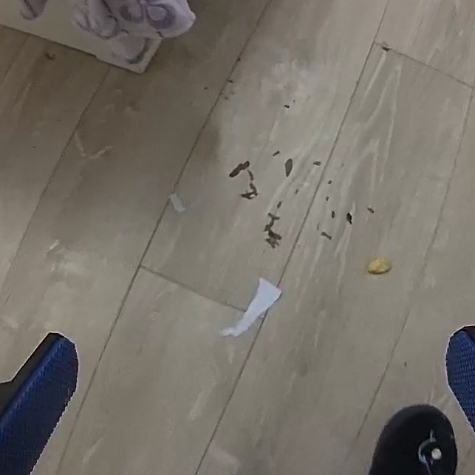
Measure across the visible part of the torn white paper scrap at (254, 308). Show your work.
True size ≈ 8.1 cm
Endpoints: (234, 337), (273, 283)
Size in the image = sqrt((273 - 234)^2 + (337 - 283)^2) = 67 px
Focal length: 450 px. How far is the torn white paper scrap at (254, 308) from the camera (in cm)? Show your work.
Distance = focal length * true size / size in the image = 450 * 8.1 / 67 = 54.4 cm
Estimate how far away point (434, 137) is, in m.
0.603
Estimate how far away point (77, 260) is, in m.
0.552
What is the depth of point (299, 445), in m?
0.487
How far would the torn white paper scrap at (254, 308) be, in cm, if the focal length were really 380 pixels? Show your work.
Distance = focal length * true size / size in the image = 380 * 8.1 / 67 = 45.9 cm
